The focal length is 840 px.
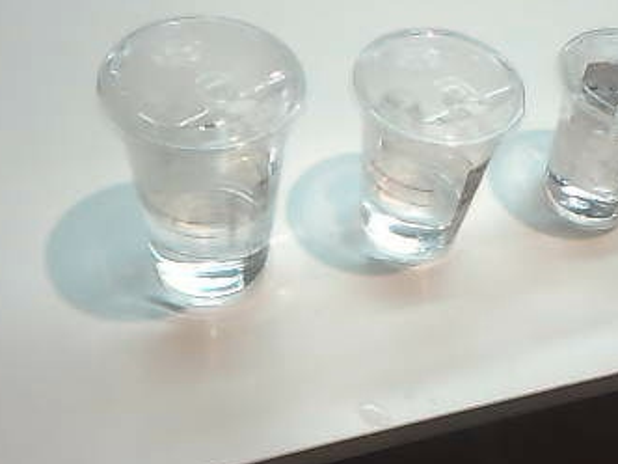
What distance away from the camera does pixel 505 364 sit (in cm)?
48.9

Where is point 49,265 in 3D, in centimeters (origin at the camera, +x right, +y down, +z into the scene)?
(-15.0, 1.9, 51.5)

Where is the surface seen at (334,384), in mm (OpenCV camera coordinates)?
(14, 85, 476)

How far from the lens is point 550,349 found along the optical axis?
0.50m

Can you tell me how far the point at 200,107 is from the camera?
1.309 feet

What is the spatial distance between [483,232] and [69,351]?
260 mm

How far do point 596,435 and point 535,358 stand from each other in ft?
2.56

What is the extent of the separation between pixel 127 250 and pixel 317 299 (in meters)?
0.12

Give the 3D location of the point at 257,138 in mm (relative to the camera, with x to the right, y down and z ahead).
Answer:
(-24, -43, 394)

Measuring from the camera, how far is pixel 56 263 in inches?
20.32

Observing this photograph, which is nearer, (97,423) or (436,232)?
(97,423)

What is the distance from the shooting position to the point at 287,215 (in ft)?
1.80

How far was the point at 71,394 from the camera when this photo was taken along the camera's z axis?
46.6cm

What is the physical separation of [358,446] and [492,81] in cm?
21.3

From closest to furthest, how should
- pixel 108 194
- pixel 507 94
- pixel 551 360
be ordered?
pixel 507 94
pixel 551 360
pixel 108 194

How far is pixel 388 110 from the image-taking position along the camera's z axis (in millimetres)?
439

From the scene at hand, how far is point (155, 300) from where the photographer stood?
504mm

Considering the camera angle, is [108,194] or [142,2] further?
[142,2]

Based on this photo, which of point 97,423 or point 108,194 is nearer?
point 97,423

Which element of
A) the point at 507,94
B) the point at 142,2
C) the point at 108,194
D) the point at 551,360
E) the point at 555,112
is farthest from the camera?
the point at 142,2

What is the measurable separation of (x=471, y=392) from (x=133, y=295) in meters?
0.20

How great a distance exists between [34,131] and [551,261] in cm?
35.0

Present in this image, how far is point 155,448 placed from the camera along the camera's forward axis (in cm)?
44.9
